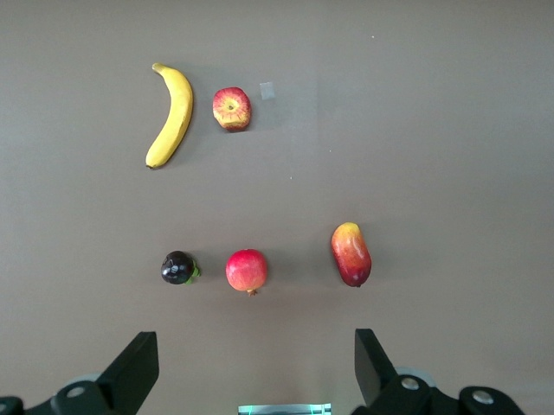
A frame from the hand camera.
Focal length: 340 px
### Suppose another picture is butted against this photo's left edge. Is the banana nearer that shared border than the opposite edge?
Yes

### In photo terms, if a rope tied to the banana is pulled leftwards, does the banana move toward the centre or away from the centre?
Away from the centre

